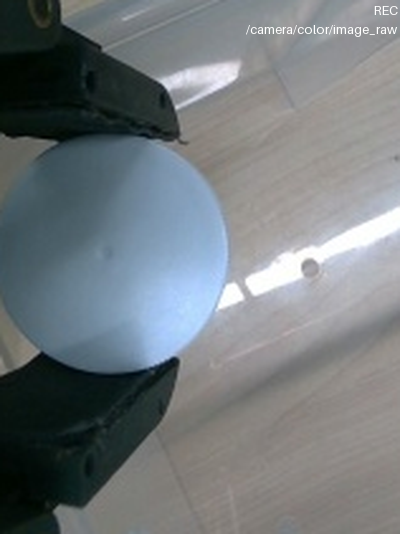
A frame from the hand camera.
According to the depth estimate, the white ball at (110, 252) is 8.5 centimetres from the camera.
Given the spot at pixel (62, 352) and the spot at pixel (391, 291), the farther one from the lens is the spot at pixel (391, 291).
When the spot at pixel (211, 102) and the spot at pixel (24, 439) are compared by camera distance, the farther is the spot at pixel (211, 102).
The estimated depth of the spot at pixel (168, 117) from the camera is 10.0 centimetres.
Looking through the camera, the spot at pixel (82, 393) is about 8.5 centimetres away.
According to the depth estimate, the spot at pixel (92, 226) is 8.5 centimetres from the camera.
